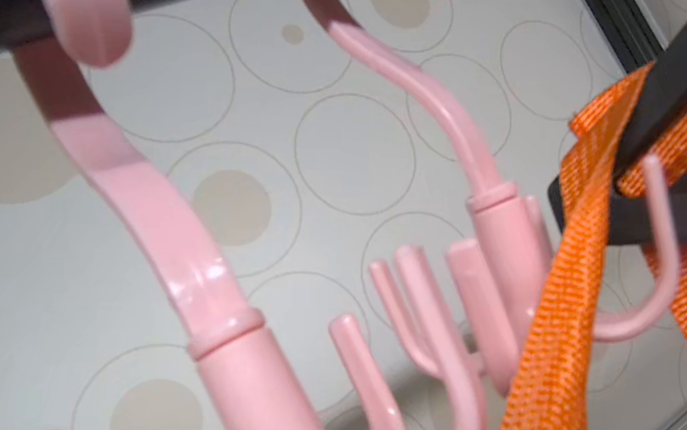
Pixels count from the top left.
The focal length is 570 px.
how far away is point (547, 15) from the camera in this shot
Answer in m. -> ~0.588 meters
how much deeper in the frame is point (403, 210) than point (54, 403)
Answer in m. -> ~0.087 meters
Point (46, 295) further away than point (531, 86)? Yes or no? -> No
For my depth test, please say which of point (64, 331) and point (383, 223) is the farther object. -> Point (383, 223)
